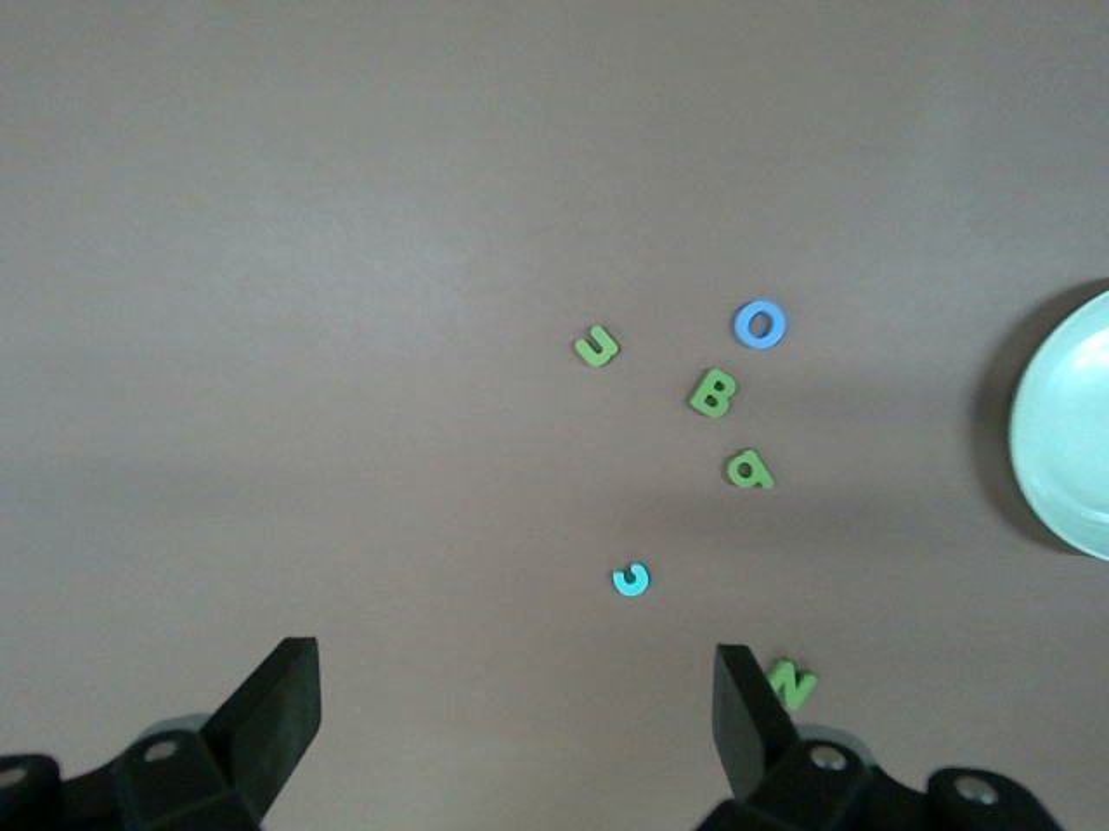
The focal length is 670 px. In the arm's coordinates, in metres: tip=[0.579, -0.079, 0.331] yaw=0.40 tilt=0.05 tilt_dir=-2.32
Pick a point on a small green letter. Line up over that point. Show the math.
Small green letter: at (711, 399)
Going straight down, the gripper lands at: (568, 456)
Offset right in the image ≈ 0.103 m
Offset up in the image ≈ 0.041 m
Image right, in the arm's axes = (cos(yaw), sin(yaw)) = (cos(0.40), sin(0.40)) = (0.921, 0.389)
Image up, in the arm's axes = (-sin(yaw), cos(yaw)) = (-0.389, 0.921)
Move = offset right × image right + offset up × image up = 0.103 × (0.921, 0.389) + 0.041 × (-0.389, 0.921) = (0.079, 0.078) m
New position = tip + move = (0.579, -0.079) + (0.079, 0.078) = (0.658, -0.001) m
Length of the move = √(0.079² + 0.078²) = 0.111 m
Lined up to begin with (within 0.02 m)? 0.111 ≥ 0.02, so no
